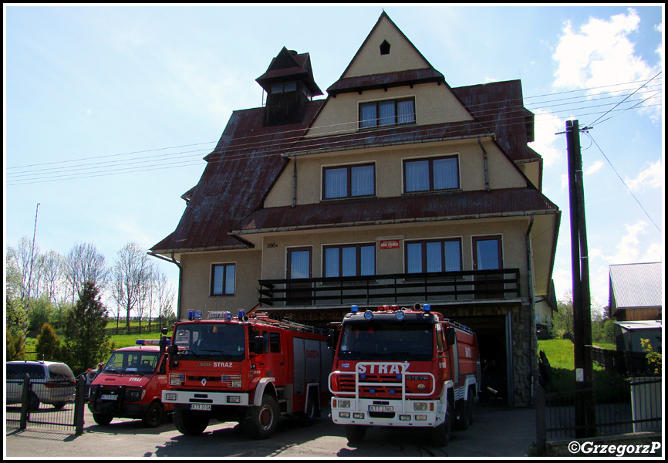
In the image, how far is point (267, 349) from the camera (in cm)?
1268

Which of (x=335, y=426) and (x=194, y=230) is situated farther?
(x=194, y=230)

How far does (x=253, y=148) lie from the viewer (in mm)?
26938

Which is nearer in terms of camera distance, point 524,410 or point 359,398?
point 359,398

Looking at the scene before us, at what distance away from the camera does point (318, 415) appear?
599 inches

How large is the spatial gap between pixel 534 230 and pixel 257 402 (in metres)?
13.4

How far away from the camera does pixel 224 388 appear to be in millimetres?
11633

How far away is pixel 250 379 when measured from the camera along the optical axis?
11.7 meters

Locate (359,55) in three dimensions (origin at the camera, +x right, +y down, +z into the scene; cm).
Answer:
(106, -748, 2220)

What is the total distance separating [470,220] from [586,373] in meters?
8.00

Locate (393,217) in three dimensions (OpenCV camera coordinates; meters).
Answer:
(2.11, -0.48, 18.73)

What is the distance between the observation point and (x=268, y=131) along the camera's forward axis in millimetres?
27312

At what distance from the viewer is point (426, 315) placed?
11.4 metres

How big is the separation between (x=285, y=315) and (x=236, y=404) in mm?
8463

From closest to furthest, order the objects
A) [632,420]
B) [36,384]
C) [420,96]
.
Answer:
1. [632,420]
2. [36,384]
3. [420,96]

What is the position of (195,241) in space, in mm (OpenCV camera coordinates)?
(-6041, 454, 22812)

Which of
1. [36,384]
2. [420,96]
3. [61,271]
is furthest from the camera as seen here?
[61,271]

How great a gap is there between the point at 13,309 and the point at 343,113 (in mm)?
29997

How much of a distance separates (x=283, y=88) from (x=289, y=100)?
98cm

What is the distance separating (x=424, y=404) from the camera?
1036 cm

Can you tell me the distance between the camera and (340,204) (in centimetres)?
2055

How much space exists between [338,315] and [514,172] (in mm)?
8268

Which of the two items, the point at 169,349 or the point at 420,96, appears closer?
the point at 169,349
